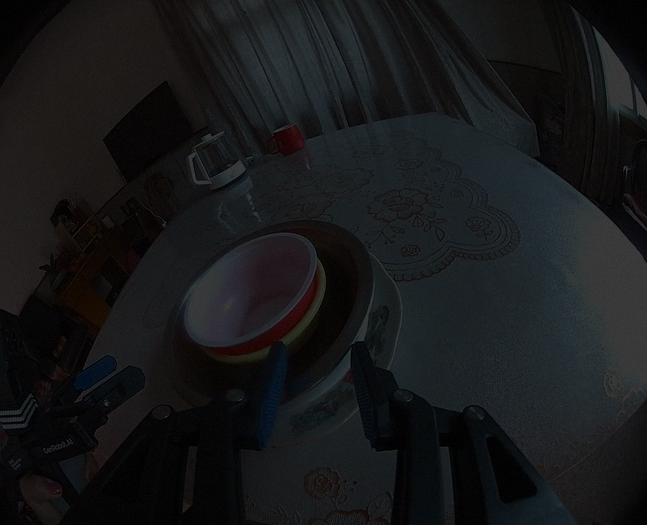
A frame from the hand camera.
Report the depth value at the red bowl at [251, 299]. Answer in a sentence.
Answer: The picture puts the red bowl at [251, 299] at a depth of 0.219 m.
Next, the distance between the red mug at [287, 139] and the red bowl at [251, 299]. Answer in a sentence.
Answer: distance from the red mug at [287, 139] to the red bowl at [251, 299] is roughly 0.641 m
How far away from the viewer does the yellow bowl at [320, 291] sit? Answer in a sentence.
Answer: The z-distance from the camera to the yellow bowl at [320, 291] is 0.164 m.
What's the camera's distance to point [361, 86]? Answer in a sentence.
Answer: The depth of point [361, 86] is 1.345 m.
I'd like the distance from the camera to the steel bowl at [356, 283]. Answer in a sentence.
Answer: The scene depth at the steel bowl at [356, 283] is 0.155 m.
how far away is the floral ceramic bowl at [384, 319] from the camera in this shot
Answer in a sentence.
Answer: The range from the camera to the floral ceramic bowl at [384, 319] is 0.162 m.
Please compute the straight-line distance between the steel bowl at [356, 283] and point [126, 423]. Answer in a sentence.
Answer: The segment joining the steel bowl at [356, 283] and point [126, 423] has a length of 0.325 m.
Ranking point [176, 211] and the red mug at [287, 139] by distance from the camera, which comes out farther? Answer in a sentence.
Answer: Of point [176, 211] and the red mug at [287, 139], the more remote from the camera is point [176, 211].
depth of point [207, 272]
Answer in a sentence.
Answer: The distance between the lens and point [207, 272] is 0.211 m.
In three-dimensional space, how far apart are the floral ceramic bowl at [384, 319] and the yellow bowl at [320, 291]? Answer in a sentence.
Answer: Going straight from the floral ceramic bowl at [384, 319] to the yellow bowl at [320, 291] covers 0.048 m.
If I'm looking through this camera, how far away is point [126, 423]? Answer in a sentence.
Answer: Relative to the camera, point [126, 423] sits at a depth of 0.204 m.
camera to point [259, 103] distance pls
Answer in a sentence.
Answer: The camera is separated from point [259, 103] by 1.462 m.
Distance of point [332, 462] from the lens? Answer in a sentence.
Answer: The estimated depth of point [332, 462] from the camera is 0.138 m.
